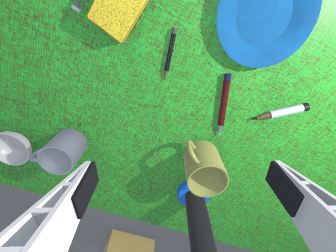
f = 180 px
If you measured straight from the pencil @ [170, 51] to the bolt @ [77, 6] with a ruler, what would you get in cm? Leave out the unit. 17.4
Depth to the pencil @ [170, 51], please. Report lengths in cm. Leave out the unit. 34.7
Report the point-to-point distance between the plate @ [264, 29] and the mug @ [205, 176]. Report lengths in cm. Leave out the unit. 33.2
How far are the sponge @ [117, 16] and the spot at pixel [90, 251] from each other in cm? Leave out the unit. 245.9
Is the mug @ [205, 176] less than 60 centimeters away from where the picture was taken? Yes.
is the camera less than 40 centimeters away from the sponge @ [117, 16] Yes.
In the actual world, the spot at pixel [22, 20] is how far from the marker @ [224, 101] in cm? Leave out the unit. 40.5
